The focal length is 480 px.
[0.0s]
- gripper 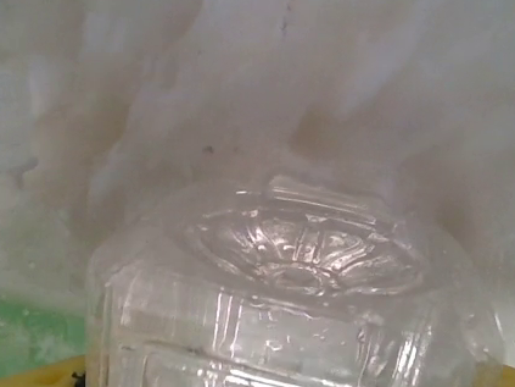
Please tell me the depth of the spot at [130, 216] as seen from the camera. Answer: ~0.122 m
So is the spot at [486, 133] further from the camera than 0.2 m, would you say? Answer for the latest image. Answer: No
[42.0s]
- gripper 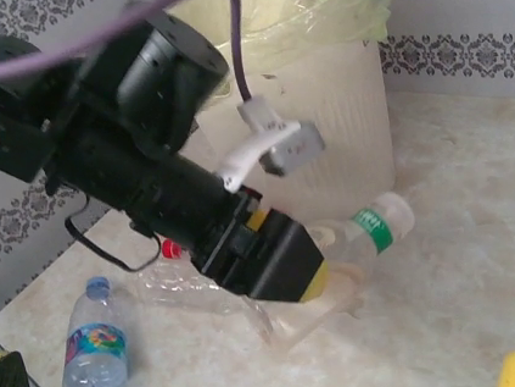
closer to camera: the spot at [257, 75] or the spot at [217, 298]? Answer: The spot at [257, 75]
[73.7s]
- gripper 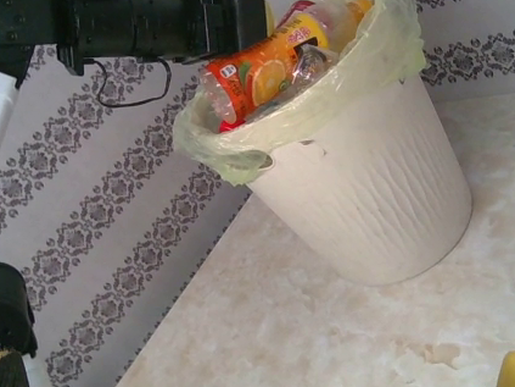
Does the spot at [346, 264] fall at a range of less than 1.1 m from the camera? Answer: Yes
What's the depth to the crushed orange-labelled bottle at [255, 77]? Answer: ~0.466 m
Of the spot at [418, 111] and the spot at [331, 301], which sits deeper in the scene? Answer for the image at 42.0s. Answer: The spot at [418, 111]
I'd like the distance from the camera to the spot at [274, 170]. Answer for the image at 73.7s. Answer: ~0.494 m
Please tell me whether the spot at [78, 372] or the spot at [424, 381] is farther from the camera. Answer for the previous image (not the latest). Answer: The spot at [78, 372]
